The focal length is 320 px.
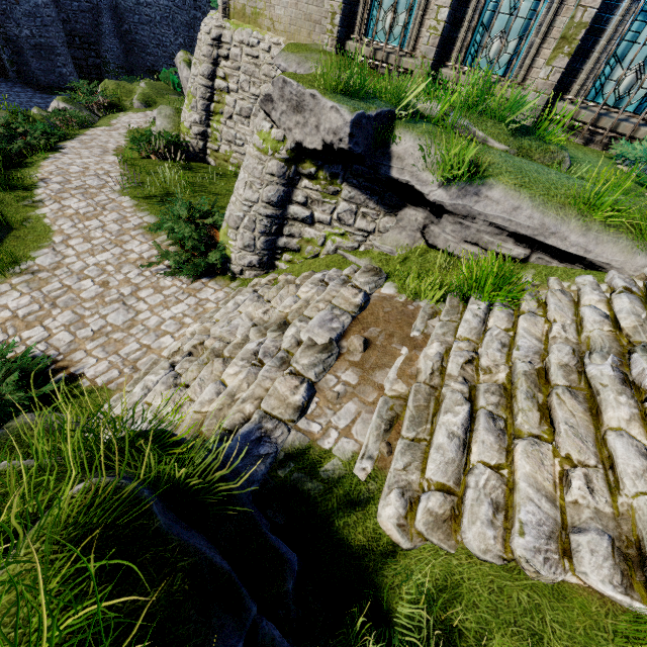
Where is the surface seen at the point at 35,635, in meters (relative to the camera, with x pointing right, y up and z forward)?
(-1.22, -1.32, 1.37)

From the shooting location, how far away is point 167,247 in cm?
862

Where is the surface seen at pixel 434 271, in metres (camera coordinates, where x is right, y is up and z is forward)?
(2.17, 1.02, 6.36)

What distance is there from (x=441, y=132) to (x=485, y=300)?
3231 millimetres

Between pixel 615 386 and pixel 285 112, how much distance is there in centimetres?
656

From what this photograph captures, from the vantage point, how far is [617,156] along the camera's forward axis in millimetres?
6812

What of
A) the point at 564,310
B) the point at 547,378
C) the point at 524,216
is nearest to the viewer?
the point at 547,378

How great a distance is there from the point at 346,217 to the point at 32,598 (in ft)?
22.8

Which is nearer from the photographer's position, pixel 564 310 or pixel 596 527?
pixel 596 527

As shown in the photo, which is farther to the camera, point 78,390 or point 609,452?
point 78,390

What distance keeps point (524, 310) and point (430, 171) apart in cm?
269

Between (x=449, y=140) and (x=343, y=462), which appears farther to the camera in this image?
(x=449, y=140)

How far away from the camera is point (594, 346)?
151 inches

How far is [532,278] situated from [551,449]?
328cm

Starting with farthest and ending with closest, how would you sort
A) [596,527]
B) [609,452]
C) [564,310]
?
[564,310] → [609,452] → [596,527]

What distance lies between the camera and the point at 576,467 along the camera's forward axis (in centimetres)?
289

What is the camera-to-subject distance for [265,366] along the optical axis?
176 inches

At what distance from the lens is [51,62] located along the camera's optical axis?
26.3 metres

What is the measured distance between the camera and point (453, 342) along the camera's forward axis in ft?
15.7

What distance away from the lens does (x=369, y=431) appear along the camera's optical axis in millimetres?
3717

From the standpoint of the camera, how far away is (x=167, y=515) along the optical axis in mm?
2211

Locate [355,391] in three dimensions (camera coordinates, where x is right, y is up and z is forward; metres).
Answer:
(0.41, -0.89, 4.21)

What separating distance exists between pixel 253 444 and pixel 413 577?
6.17 feet
